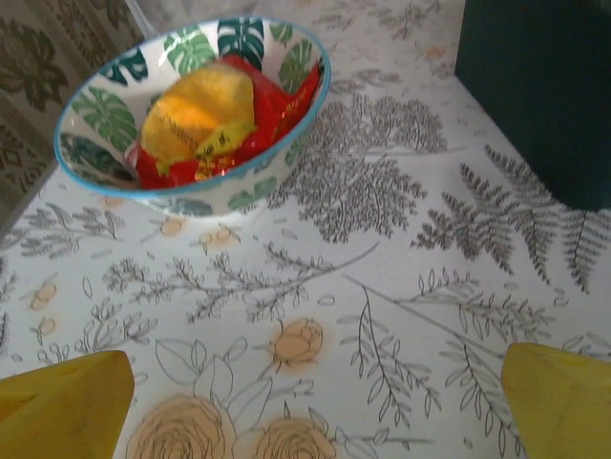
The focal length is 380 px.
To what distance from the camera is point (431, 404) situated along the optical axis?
127 mm

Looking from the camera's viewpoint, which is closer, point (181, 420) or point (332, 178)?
point (181, 420)

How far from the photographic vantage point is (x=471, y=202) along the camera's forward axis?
0.17 m

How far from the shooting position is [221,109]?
169mm

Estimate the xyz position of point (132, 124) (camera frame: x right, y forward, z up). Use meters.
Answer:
(-0.091, 0.198, 0.056)

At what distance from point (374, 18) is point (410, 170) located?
0.17 metres

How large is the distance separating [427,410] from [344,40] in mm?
255

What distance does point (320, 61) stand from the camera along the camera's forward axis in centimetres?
16.3

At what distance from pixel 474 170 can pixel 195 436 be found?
0.553 feet

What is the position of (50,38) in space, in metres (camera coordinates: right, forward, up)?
(-0.228, 0.334, 0.171)

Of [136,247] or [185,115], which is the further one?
[136,247]

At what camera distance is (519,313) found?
13.9 centimetres

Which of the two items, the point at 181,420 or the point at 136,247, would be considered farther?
the point at 136,247

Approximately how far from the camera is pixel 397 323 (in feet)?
0.48

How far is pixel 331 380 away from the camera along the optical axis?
5.40 inches

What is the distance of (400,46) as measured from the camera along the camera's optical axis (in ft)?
0.86

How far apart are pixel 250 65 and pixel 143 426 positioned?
0.17m

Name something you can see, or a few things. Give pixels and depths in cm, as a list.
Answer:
- small bowl (192, 115): 16.9 cm
